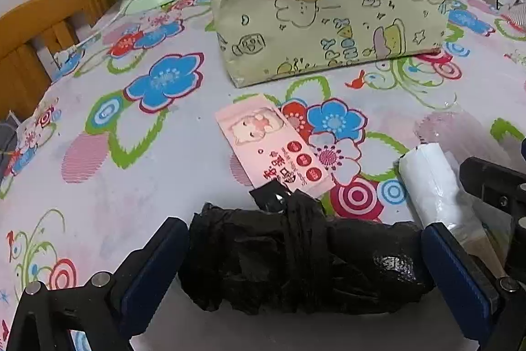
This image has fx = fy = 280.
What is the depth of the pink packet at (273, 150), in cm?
16.8
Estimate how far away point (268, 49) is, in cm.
19.5
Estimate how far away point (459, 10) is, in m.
0.327
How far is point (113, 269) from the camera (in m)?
0.123
